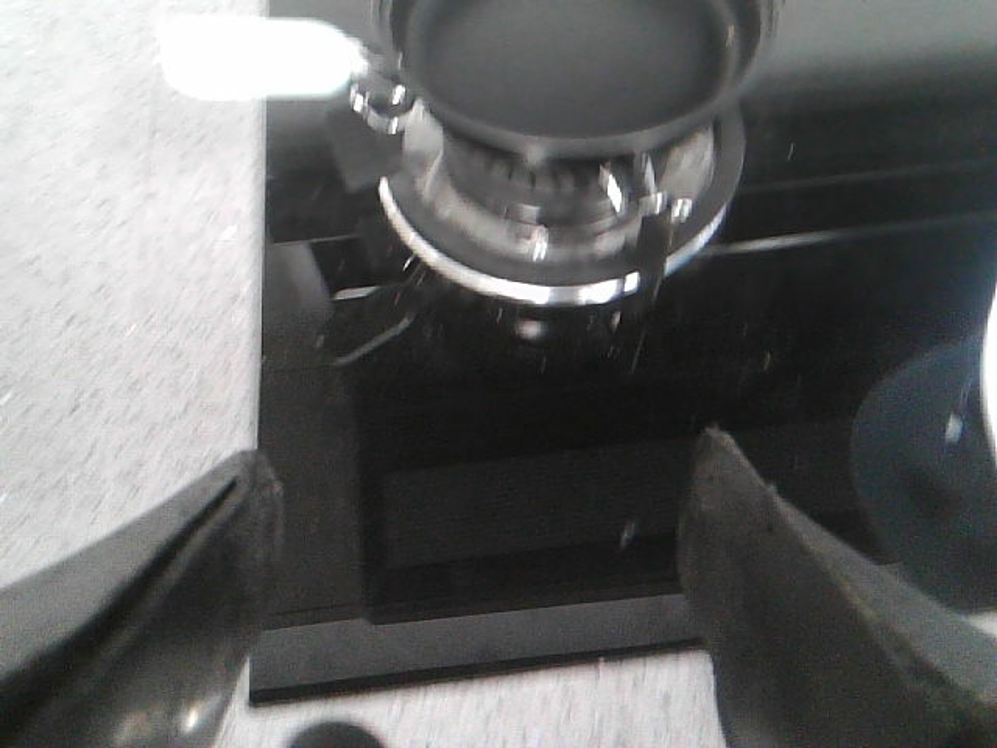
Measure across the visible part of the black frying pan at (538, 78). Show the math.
Real size ~ 13.1 cm
Edge pixels: (402, 80), (745, 80)
Apparent size = 745 - 402 = 343 px
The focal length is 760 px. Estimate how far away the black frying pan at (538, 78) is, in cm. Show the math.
Distance from the camera = focal length * real size / apparent size = 760 * 13.1 / 343 = 29.0 cm
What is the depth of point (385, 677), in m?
0.278
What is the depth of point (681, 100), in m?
0.305
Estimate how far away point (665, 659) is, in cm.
28.0
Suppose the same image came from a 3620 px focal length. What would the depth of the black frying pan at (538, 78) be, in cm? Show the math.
Distance from the camera = focal length * real size / apparent size = 3620 * 13.1 / 343 = 138.3 cm
